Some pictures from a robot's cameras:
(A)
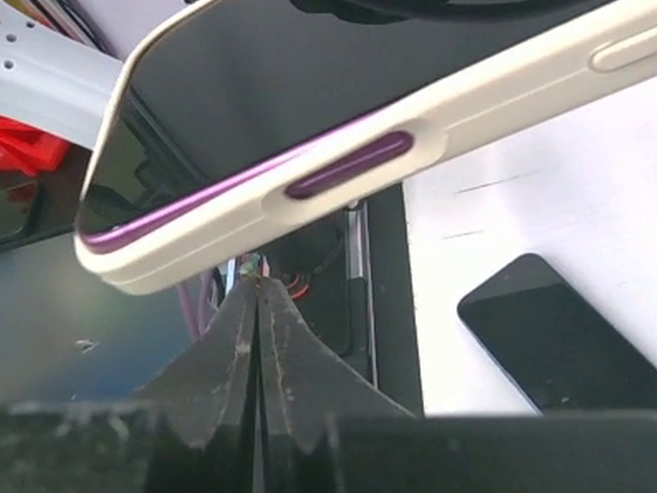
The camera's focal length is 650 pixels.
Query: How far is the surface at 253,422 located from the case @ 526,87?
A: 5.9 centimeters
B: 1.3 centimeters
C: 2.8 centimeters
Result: A
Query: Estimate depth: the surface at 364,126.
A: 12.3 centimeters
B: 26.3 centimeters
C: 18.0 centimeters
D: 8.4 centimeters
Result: D
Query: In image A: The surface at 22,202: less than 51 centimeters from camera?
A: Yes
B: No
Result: B
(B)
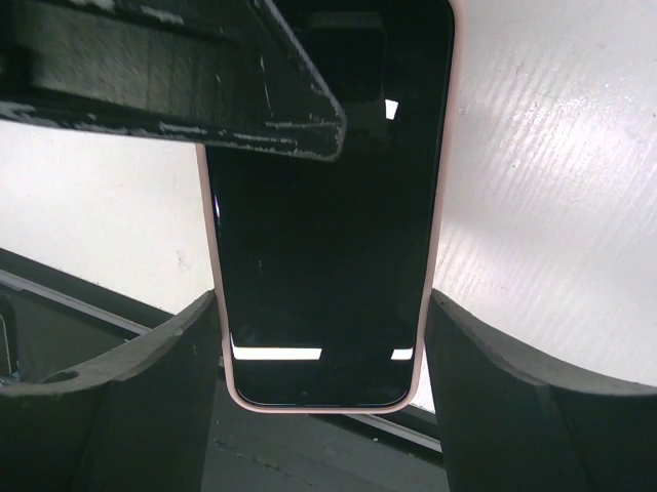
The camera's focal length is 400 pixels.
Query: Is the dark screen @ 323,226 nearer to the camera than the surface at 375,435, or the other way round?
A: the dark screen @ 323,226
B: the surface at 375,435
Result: A
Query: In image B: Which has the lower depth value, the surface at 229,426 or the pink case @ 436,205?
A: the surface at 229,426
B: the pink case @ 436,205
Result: B
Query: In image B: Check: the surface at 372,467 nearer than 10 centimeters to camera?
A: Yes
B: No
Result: B
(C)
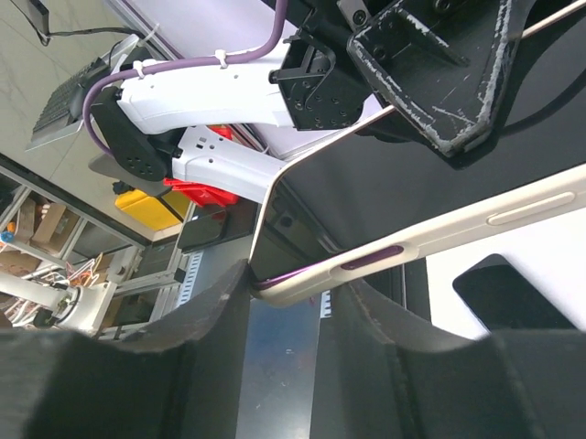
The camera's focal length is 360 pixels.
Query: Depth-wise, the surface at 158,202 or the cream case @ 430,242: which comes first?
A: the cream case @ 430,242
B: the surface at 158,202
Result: A
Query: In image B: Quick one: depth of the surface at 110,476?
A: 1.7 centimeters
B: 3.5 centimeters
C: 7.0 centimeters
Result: C
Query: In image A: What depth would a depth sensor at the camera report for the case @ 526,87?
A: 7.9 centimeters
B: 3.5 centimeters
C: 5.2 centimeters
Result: A
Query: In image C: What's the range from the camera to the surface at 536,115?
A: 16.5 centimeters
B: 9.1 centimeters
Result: B
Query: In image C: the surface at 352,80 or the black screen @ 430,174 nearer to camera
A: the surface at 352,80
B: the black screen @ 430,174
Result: B
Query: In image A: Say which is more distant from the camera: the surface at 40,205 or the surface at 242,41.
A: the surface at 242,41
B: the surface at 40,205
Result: B
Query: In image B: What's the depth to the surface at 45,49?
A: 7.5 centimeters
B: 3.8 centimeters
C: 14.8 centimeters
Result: A
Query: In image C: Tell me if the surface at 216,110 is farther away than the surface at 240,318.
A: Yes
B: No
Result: A
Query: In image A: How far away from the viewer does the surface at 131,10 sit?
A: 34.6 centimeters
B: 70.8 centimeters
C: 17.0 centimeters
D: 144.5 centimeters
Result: B
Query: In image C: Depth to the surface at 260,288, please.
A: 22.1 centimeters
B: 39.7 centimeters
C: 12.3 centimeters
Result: C
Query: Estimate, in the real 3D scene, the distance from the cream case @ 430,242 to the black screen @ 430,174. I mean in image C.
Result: 2.1 centimeters
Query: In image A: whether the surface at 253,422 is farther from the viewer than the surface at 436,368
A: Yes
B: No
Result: B
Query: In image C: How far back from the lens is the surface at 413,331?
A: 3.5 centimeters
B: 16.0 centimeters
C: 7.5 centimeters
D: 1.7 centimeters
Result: C
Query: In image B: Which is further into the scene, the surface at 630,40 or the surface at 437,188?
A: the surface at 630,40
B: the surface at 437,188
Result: A
